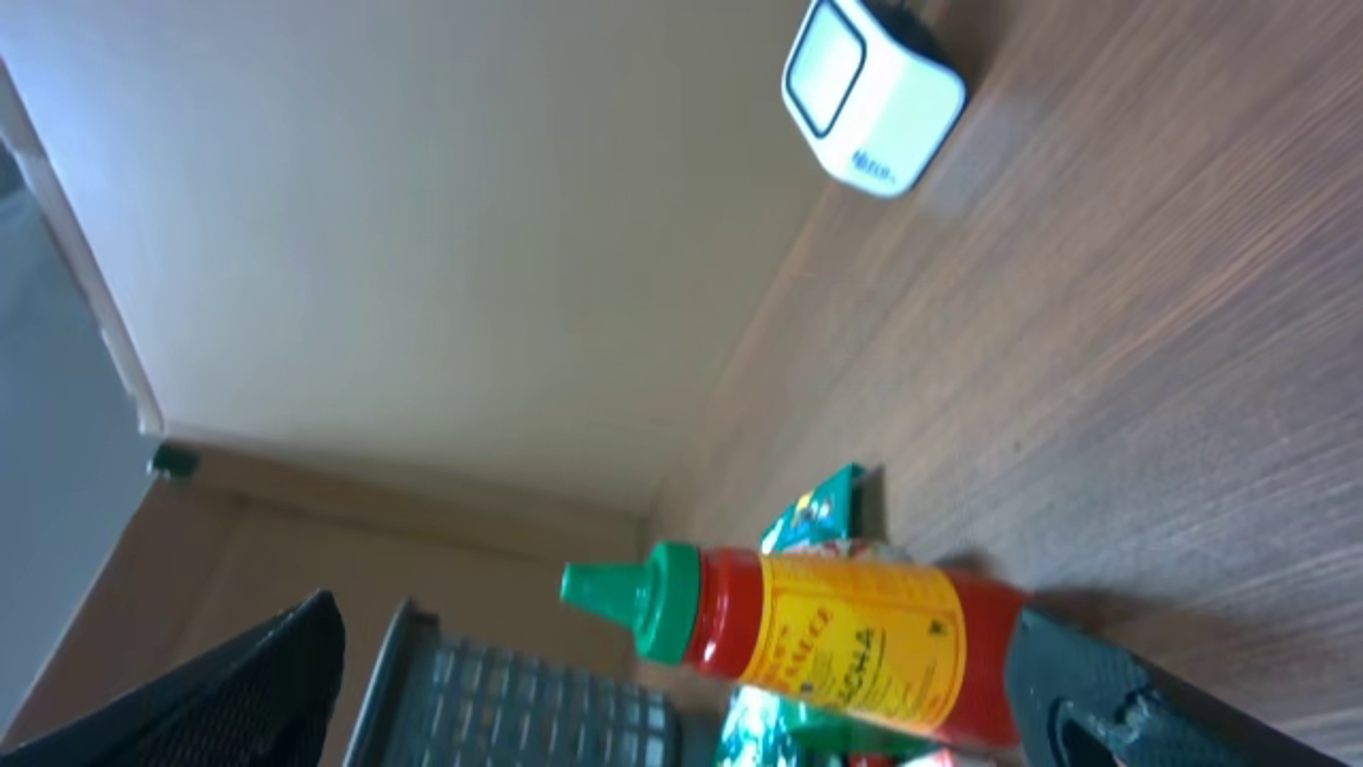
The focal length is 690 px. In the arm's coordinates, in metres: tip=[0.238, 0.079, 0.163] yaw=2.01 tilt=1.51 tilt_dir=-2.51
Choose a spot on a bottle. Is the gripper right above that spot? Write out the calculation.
Bottle: at (867, 638)
Where the gripper would land: right of the picture
Error right in the picture ≈ -0.092 m
Error up in the picture ≈ 0.075 m
Picture right, in the arm's axes = (cos(yaw), sin(yaw)) = (cos(2.01), sin(2.01)) = (-0.425, 0.905)
Picture up, in the arm's axes = (-sin(yaw), cos(yaw)) = (-0.905, -0.425)
Move = error right × picture right + error up × picture up = -0.092 × (-0.425, 0.905) + 0.075 × (-0.905, -0.425) = (-0.029, -0.115) m
New position = tip + move = (0.238, 0.079) + (-0.029, -0.115) = (0.209, -0.036) m
Length of the move = √((-0.029)² + (-0.115)²) = 0.119 m
Lined up (within 0.02 m)? 0.119 ≥ 0.02, so no
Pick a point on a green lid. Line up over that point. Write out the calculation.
Green lid: at (642, 595)
Where the gripper would land: right of the picture
Error right in the picture ≈ -0.107 m
Error up in the picture ≈ 0.087 m
Picture right, in the arm's axes = (cos(yaw), sin(yaw)) = (cos(2.01), sin(2.01)) = (-0.425, 0.905)
Picture up, in the arm's axes = (-sin(yaw), cos(yaw)) = (-0.905, -0.425)
Move = error right × picture right + error up × picture up = -0.107 × (-0.425, 0.905) + 0.087 × (-0.905, -0.425) = (-0.033, -0.134) m
New position = tip + move = (0.238, 0.079) + (-0.033, -0.134) = (0.205, -0.055) m
Length of the move = √((-0.033)² + (-0.134)²) = 0.138 m
Lined up before moving (within 0.02 m)? 0.138 ≥ 0.02, so no
